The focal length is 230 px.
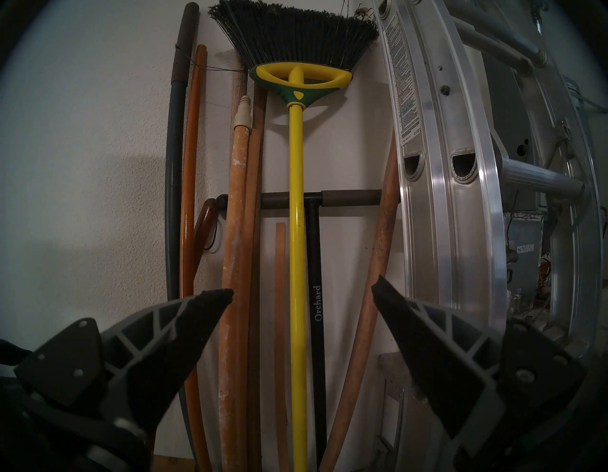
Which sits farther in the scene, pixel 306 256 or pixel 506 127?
pixel 506 127

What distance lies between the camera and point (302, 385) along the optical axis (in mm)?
329

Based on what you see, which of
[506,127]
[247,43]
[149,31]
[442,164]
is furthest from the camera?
[506,127]

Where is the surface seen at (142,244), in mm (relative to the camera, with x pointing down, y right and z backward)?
(29, -339, -466)

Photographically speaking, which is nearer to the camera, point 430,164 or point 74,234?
point 430,164

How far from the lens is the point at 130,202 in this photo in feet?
1.50

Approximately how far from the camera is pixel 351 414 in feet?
1.31

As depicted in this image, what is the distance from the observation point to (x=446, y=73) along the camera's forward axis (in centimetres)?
25.8

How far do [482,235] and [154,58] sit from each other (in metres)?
0.69

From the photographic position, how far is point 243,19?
1.179 ft

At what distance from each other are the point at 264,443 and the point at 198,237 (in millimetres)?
516

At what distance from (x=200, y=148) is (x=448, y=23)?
47.9 cm

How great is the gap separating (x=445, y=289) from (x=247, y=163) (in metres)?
0.36

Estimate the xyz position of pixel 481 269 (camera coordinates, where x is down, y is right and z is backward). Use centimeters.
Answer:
(4.0, 18.5, -21.5)

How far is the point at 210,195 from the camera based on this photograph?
485 mm

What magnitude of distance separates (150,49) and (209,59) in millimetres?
151

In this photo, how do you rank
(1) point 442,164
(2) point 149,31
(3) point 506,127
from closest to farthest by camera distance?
1. (1) point 442,164
2. (2) point 149,31
3. (3) point 506,127

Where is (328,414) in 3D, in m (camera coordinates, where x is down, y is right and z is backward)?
(0.473, 0.071, -0.543)

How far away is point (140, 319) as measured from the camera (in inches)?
2.80

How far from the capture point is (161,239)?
472mm

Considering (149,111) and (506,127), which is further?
(506,127)

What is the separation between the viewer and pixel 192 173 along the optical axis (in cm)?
40.0

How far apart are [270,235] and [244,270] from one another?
143mm
